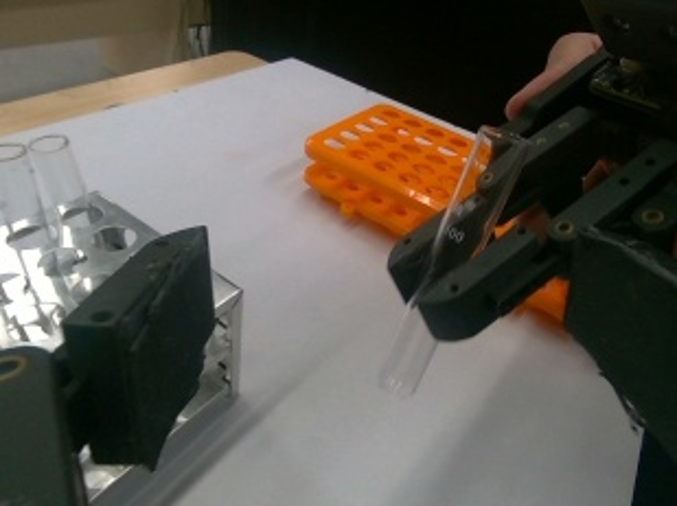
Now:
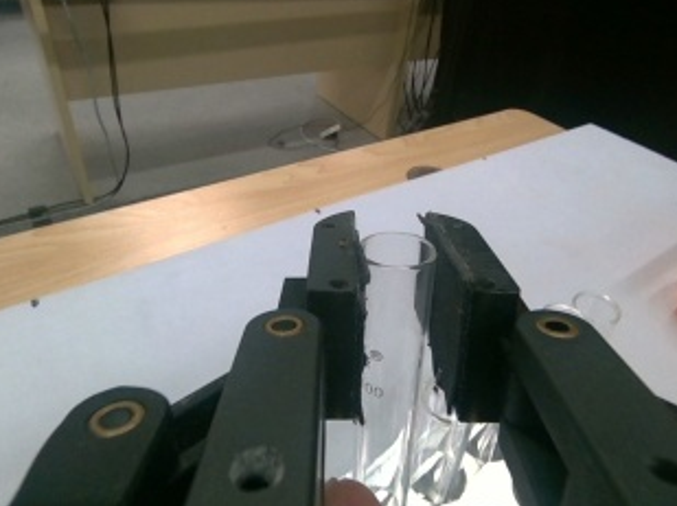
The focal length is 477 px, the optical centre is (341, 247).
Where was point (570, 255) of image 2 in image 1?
[229, 160]
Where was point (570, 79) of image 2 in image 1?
[330, 33]
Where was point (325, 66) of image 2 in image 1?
[94, 32]
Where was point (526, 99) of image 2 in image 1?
[299, 55]
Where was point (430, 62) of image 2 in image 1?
[211, 24]
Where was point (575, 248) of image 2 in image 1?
[235, 154]
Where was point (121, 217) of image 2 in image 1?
out of view
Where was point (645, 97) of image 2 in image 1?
[388, 45]
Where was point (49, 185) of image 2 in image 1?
out of view
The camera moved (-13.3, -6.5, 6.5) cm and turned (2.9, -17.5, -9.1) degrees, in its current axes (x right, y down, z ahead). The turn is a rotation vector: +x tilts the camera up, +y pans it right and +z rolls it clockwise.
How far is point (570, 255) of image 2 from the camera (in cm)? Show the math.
Match in image 1: (229, 160)
Lens distortion: small
Corrected for the turn = (229, 160) rotated by (-2.9, 17.5, 9.1) degrees = (389, 182)
Disparity in x = 389 − 570 = -181 px
Pixels from centre = 389 − 341 = 48 px
Depth = (focal length × move right − pixels from centre × move ahead) ÷ disparity = (477 × (-13.3) − 48 × 6.5) ÷ (-181) = (-6344.1 − 312) ÷ (-181) = -6656.1 ÷ (-181) = 36.8 cm
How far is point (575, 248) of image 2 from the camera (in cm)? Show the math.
Match in image 1: (235, 154)
Lens distortion: small
Corrected for the turn = (235, 154) rotated by (-2.9, 17.5, 9.1) degrees = (396, 176)
Disparity in x = 396 − 575 = -179 px
Pixels from centre = 396 − 341 = 55 px
Depth = (focal length × move right − pixels from centre × move ahead) ÷ disparity = (477 × (-13.3) − 55 × 6.5) ÷ (-179) = (-6344.1 − 357.5) ÷ (-179) = -6701.6 ÷ (-179) = 37.4 cm
